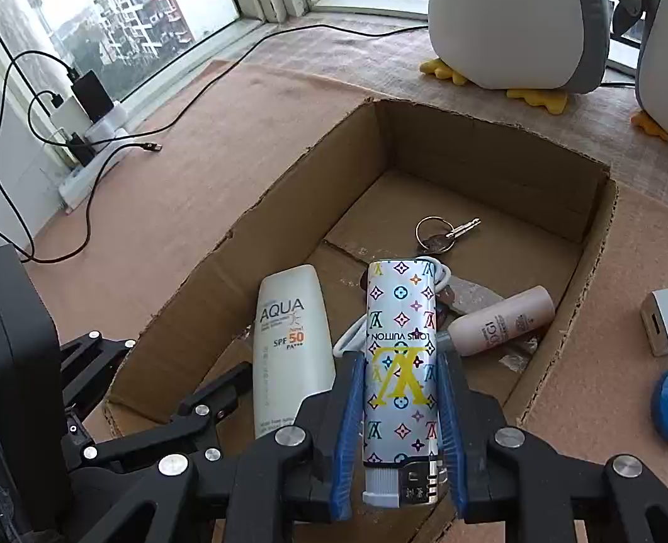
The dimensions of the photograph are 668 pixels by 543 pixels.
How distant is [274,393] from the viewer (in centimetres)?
18.1

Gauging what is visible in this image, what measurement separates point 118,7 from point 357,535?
2.192 feet

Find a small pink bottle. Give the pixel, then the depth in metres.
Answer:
(502,326), 0.173 metres

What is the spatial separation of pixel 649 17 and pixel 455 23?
171 millimetres

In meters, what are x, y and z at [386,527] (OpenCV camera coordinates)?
(0.020, 0.124, 0.158)

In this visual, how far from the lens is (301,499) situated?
6.6 centimetres

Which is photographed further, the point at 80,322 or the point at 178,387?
the point at 80,322

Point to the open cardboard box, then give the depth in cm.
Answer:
(498, 153), 20.4 cm

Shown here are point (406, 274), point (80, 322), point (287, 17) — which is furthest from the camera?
point (287, 17)

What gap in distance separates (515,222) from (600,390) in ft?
0.38

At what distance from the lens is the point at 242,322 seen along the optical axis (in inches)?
9.48

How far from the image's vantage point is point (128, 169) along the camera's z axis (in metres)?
0.42

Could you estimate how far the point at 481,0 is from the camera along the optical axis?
24.5cm

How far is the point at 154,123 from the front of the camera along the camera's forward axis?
18.37 inches

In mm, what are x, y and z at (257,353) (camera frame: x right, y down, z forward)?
(-41, 43, 202)

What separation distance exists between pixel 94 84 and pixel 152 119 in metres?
0.11

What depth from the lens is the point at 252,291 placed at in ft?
0.78

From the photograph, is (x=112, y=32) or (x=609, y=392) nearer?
(x=609, y=392)

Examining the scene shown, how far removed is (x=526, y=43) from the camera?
249 millimetres
